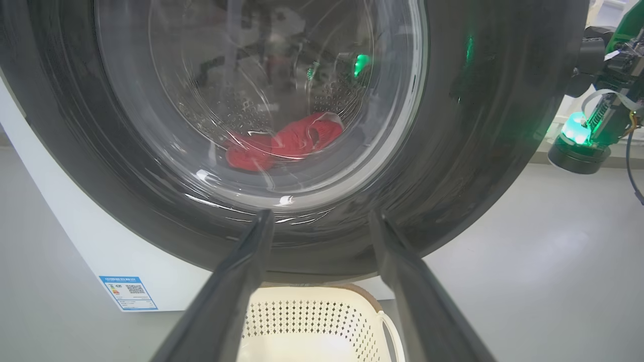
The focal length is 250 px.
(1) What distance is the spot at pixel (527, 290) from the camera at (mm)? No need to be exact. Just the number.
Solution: 595
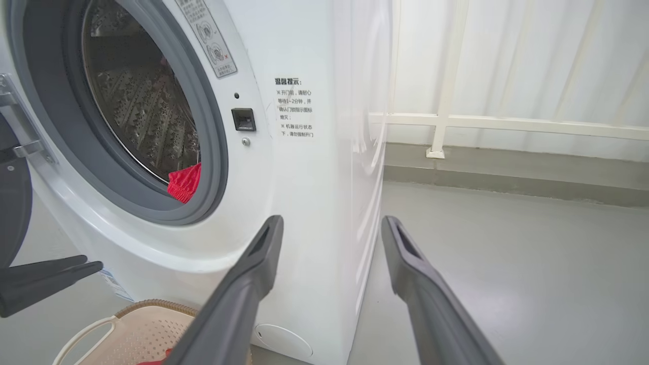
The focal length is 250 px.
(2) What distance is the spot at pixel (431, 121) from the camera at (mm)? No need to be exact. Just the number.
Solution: 925
